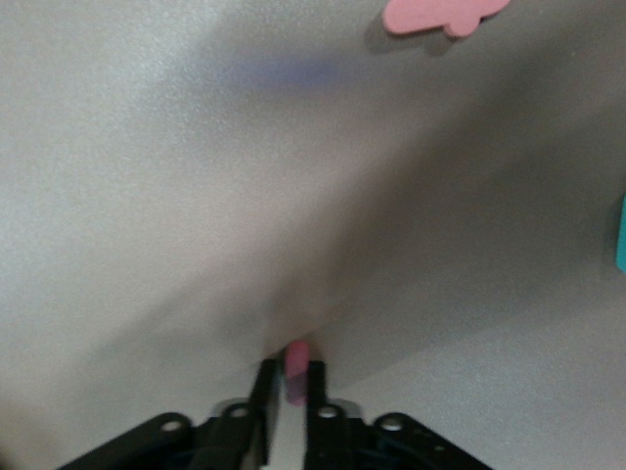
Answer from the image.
1. 29 centimetres: is point (x=141, y=337) farther than that from the camera?
A. Yes B. No
B
2. whats closer to the camera point (x=168, y=45) or point (x=380, y=347)
A. point (x=168, y=45) B. point (x=380, y=347)
A
3. Depth reading at point (x=139, y=322)?
A. 21 centimetres B. 15 centimetres C. 30 centimetres D. 10 centimetres
B
4. Work out which of point (x=535, y=227) and point (x=582, y=348) is closer to the camera.
A. point (x=535, y=227) B. point (x=582, y=348)
A
5. How far does the camera sit from point (x=517, y=365)?
A. 44 centimetres B. 22 centimetres C. 31 centimetres D. 15 centimetres
D
